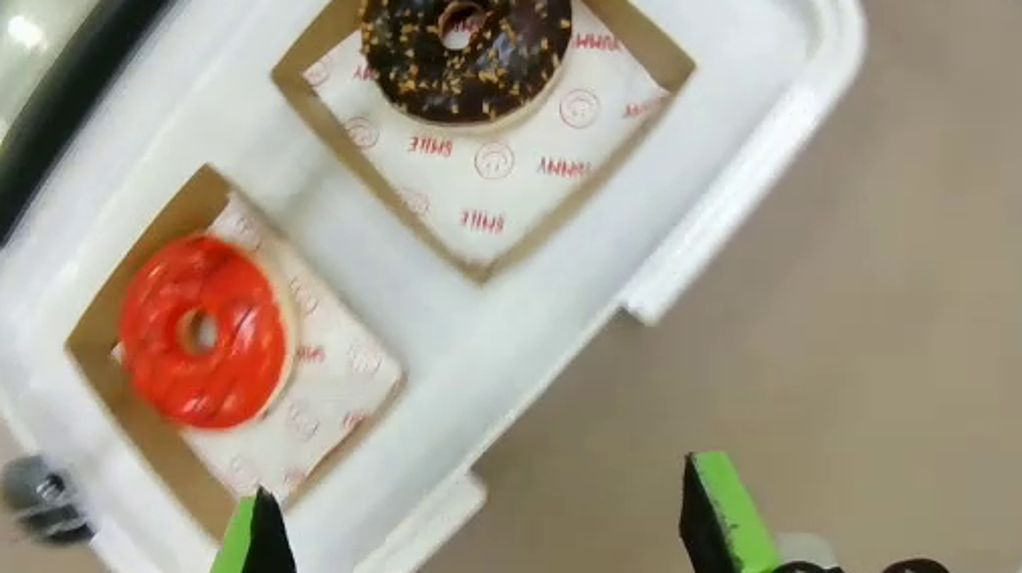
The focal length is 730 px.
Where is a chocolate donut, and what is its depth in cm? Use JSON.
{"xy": [483, 81], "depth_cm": 29.0}
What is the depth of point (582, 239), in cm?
31.2
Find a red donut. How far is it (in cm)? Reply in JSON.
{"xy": [200, 283], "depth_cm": 32.7}
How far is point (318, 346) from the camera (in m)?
0.336
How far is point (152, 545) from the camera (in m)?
0.347
